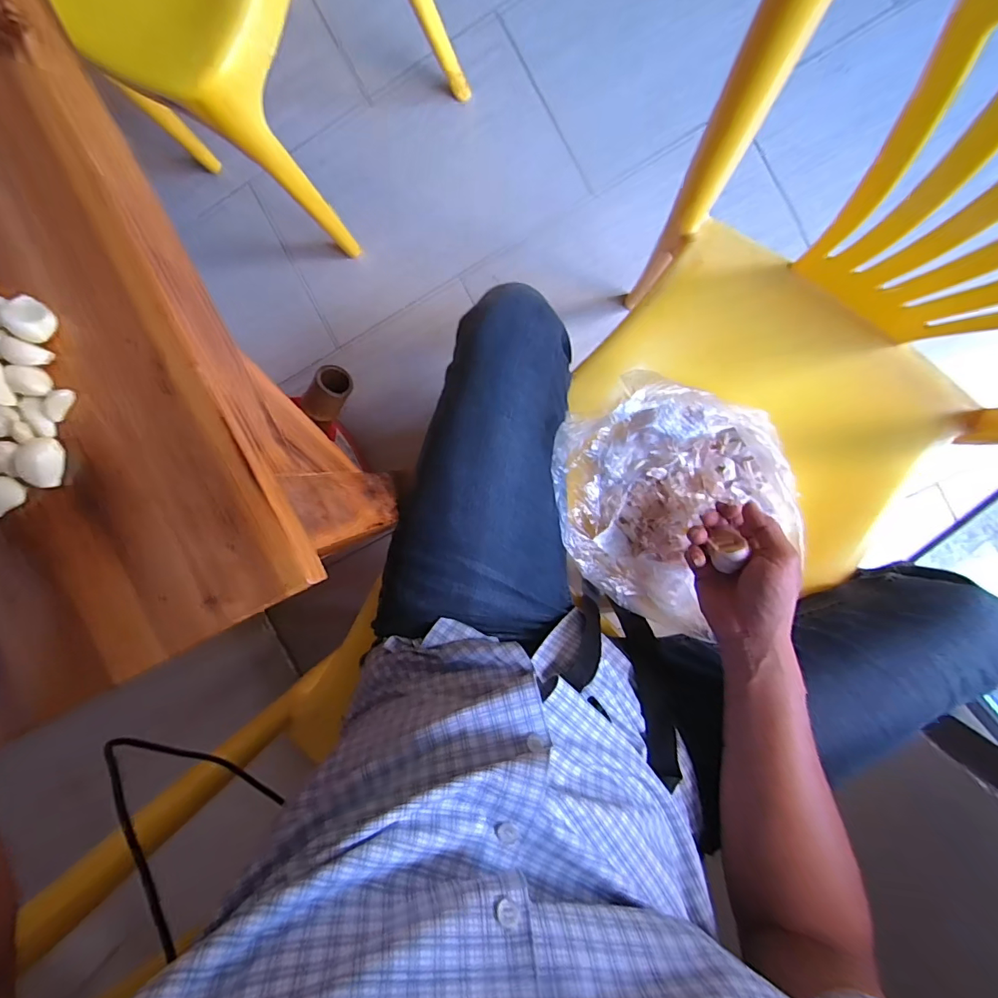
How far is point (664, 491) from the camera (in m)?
0.435
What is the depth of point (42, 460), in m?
0.271
